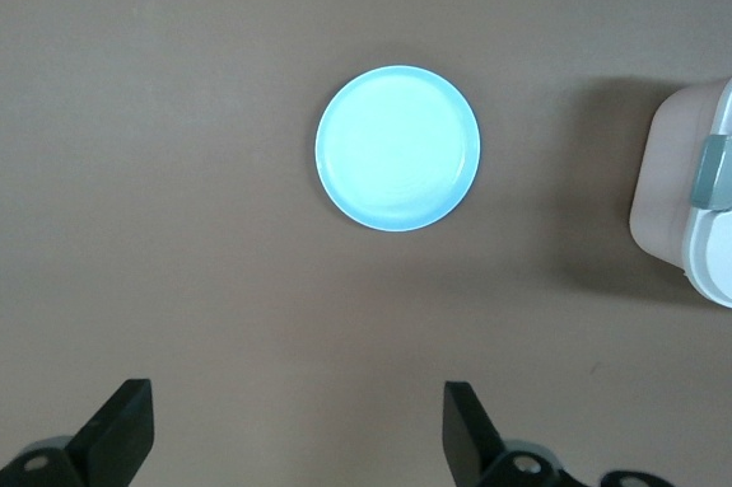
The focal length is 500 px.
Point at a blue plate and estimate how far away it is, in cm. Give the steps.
Location: (399, 135)
Edges: (397, 66), (397, 230)
Size in the image = 230 − 66 = 164 px
Actual size ≈ 18.6 cm
Distance = focal length × actual size ÷ size in the image = 500 × 18.6 ÷ 164 = 56.7 cm
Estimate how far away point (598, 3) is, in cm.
54.7
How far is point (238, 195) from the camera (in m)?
0.58
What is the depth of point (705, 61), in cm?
55.7
